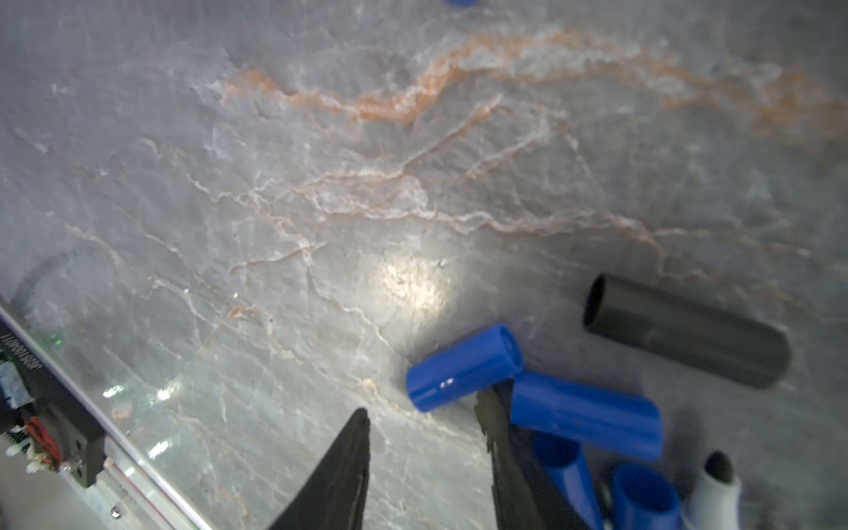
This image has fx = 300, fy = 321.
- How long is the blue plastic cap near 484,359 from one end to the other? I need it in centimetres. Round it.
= 4
